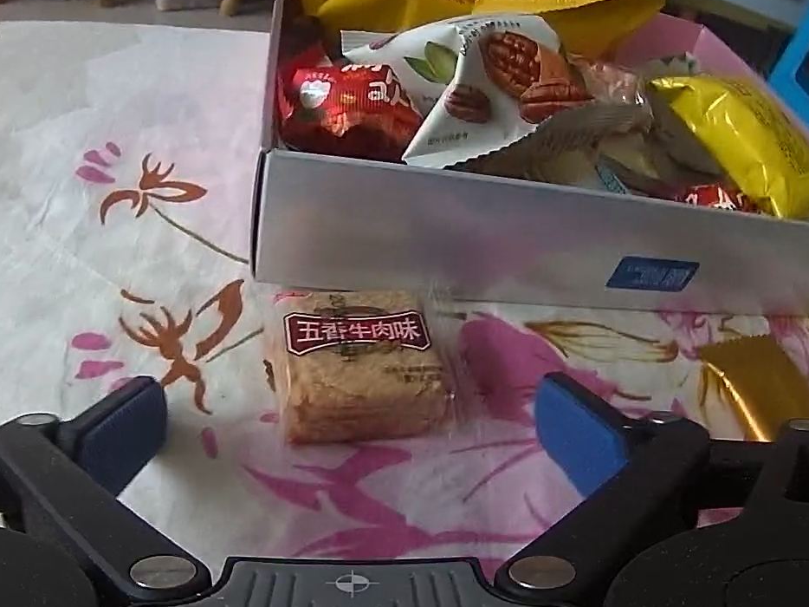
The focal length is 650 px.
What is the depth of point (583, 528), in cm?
6.8
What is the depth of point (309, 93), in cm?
19.0
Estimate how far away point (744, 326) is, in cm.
20.9
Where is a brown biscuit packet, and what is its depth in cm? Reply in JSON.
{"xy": [362, 367], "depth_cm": 15.2}
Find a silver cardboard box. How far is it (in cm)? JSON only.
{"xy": [528, 233], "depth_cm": 17.9}
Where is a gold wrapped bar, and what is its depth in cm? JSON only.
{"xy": [758, 390], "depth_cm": 17.0}
